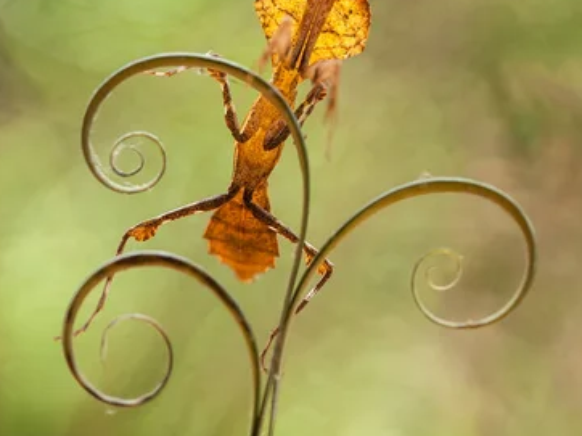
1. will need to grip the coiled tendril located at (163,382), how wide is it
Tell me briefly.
It measures about 2.1 centimetres.
